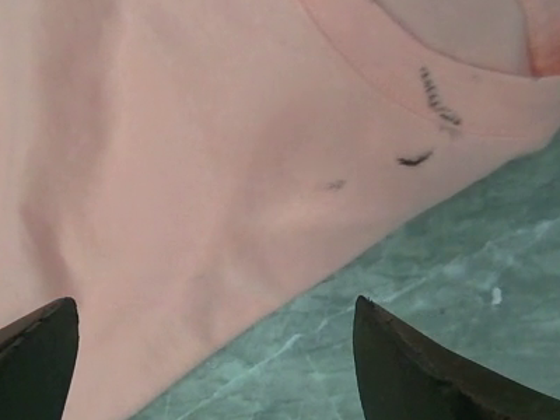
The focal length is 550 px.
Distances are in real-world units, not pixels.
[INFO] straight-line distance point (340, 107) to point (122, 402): 18.2 centimeters
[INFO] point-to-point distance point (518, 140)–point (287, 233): 9.5 centimeters
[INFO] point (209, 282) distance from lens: 24.9 centimeters
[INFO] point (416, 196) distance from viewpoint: 22.3 centimeters
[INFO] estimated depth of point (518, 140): 21.2 centimeters
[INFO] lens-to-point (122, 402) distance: 27.3 centimeters
